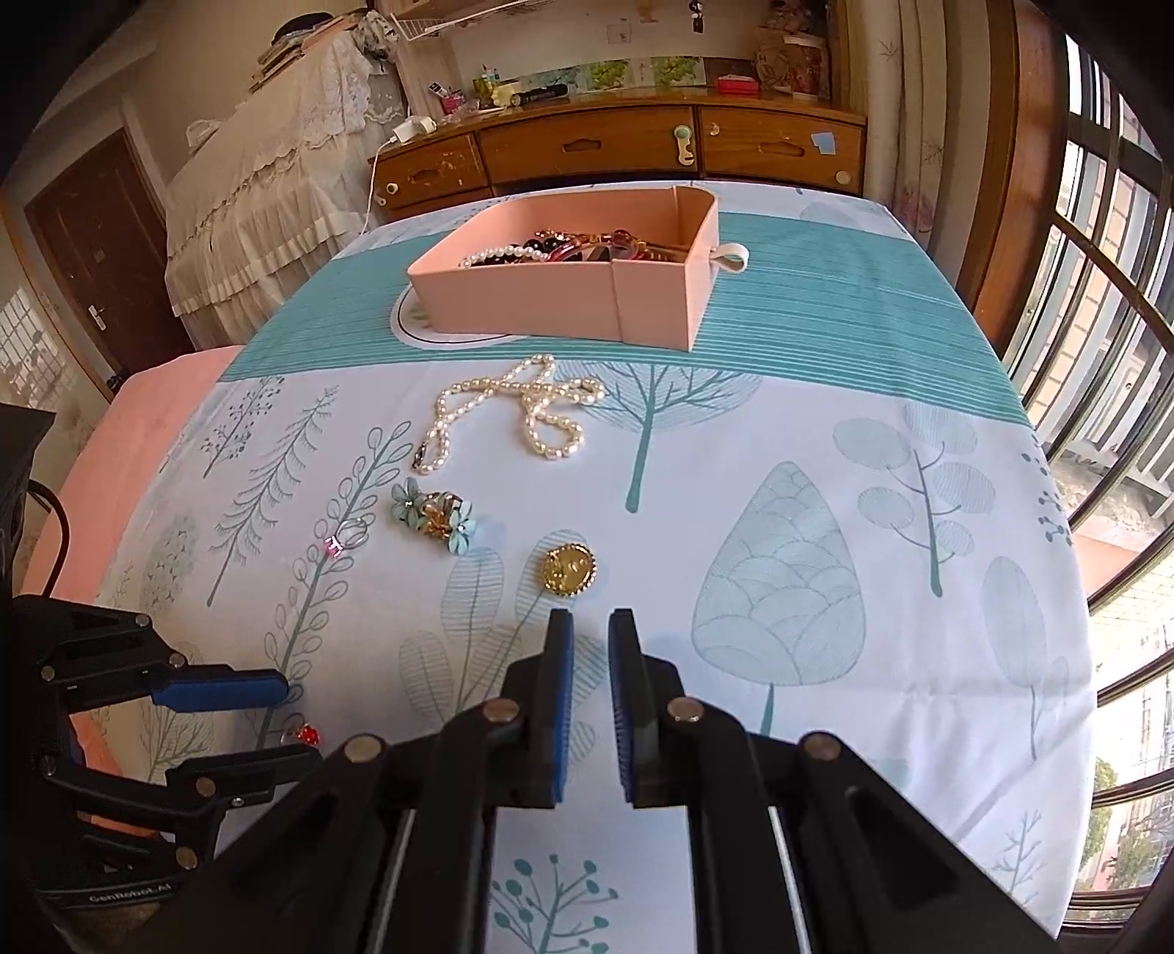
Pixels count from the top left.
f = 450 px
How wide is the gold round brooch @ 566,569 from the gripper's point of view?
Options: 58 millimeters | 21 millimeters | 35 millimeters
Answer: 21 millimeters
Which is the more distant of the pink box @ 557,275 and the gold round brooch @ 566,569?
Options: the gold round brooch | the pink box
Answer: the pink box
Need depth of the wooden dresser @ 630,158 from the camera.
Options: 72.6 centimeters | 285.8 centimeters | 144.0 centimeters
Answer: 72.6 centimeters
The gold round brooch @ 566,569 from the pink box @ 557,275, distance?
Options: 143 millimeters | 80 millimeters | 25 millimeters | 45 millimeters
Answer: 143 millimeters
